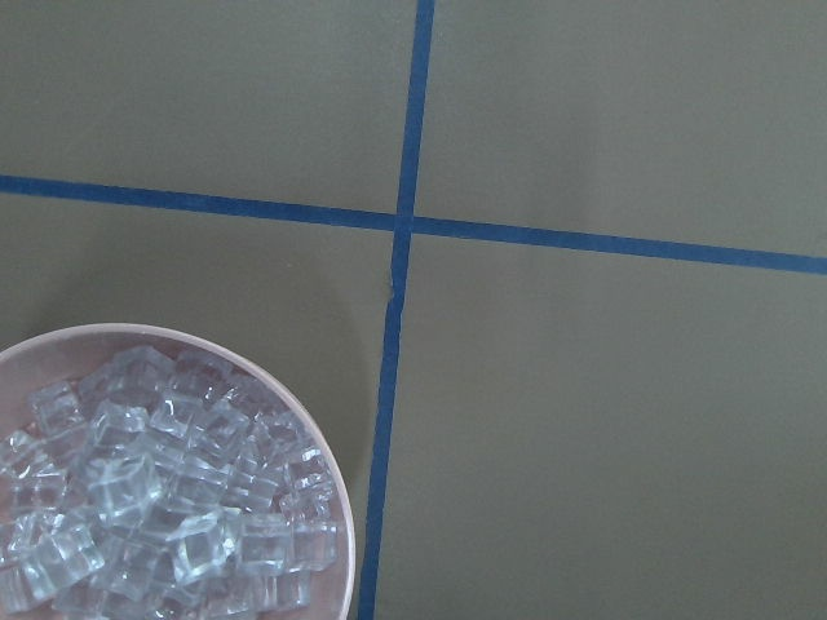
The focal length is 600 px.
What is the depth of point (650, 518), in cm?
36.3
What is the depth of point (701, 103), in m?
0.356
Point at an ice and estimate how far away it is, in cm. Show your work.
Pixel: (265, 541)
Opposite edges: (264, 514), (264, 574)
Span in pixels = 574 - 514 = 60 px
Real span ≈ 2.9 cm
Distance = focal length × real span / span in pixels = 600 × 2.9 / 60 = 29.0 cm
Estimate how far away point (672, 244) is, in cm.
35.8
